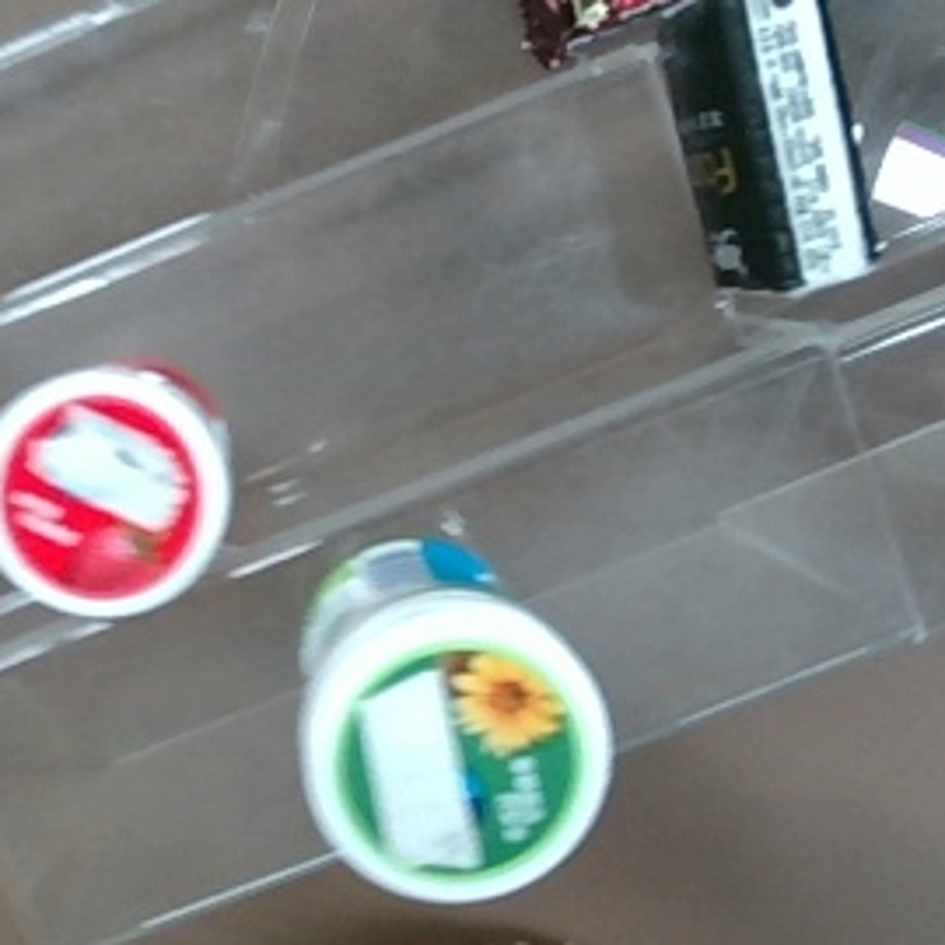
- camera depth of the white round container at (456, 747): 23.8 cm.
